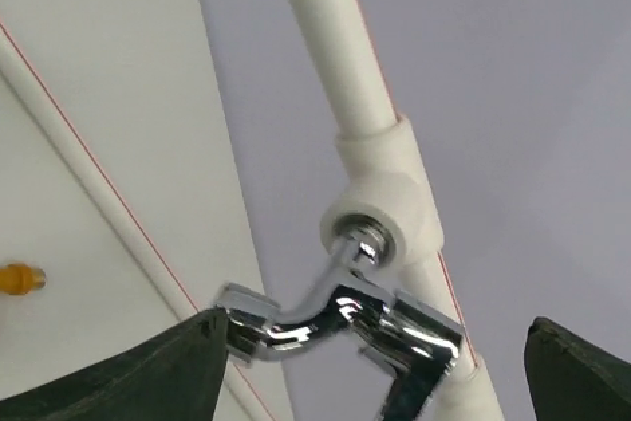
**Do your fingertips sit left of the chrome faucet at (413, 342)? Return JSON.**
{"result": true}

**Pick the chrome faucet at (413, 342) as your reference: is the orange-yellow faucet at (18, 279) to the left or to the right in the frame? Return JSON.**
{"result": "left"}

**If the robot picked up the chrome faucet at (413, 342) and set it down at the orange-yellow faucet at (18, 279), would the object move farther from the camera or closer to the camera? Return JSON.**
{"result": "farther"}

